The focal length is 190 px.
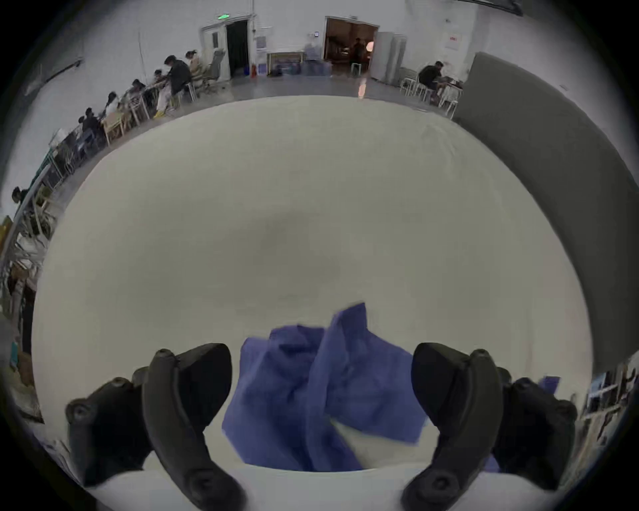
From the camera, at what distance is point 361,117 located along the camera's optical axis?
466 millimetres

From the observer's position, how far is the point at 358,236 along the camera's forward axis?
0.240 m

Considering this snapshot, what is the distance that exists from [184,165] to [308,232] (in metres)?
0.332

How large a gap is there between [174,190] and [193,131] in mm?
322

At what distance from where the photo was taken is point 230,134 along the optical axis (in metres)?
0.379

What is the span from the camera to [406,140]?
16.02 inches

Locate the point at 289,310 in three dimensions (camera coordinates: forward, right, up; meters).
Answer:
(0.190, -0.032, -0.056)

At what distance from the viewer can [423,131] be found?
46.9 centimetres

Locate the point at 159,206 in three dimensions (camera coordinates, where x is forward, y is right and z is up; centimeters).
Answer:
(24.9, -28.3, 8.7)

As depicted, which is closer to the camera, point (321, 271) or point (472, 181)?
point (321, 271)

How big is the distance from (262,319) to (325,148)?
331mm

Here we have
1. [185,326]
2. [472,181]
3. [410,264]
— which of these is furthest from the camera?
[472,181]

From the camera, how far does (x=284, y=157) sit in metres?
0.318

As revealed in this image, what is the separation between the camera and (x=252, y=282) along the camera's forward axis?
20.1cm

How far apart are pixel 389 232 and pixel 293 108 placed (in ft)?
1.742

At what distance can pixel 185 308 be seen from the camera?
178 mm

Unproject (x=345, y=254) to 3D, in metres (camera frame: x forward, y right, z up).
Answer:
(0.227, 0.031, 0.003)

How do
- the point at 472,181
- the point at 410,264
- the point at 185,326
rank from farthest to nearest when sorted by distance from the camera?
the point at 472,181, the point at 410,264, the point at 185,326

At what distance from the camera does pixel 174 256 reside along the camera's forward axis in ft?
0.681

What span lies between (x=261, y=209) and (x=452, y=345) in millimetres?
302

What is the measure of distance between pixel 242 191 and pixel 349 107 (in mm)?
535

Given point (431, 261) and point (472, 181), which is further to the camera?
point (472, 181)
